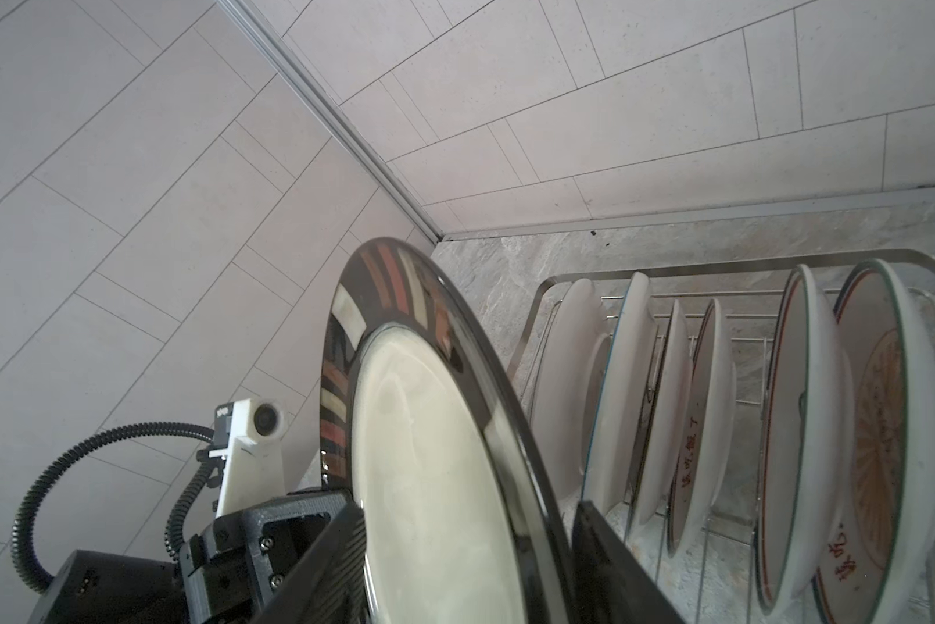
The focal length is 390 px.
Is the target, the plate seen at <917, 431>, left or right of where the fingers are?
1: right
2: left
1
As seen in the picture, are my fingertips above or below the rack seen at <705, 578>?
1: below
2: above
2
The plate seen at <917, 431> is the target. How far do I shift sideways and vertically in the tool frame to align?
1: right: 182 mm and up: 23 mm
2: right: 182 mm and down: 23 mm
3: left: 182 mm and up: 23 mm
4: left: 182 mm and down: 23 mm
2
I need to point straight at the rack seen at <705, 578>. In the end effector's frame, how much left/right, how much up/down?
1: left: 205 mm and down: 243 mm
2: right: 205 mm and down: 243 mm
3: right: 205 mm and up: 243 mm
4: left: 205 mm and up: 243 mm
2
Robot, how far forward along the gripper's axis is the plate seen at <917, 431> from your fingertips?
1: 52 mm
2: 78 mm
1
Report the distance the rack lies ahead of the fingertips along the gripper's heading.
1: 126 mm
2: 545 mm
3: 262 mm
1
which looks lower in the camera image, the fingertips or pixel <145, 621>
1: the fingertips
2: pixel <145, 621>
2
